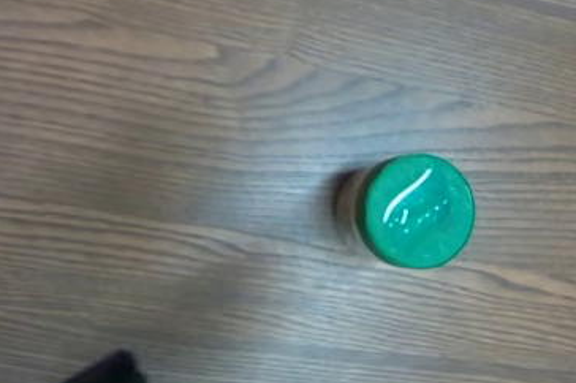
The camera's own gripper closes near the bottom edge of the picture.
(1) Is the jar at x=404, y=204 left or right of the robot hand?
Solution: Right for the jar at x=404, y=204.
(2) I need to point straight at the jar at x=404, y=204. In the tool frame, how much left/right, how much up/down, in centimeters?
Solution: Shift 3.0 cm to the right and 5.6 cm down.
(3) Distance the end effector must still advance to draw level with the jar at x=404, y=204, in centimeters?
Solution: 18.3 cm.
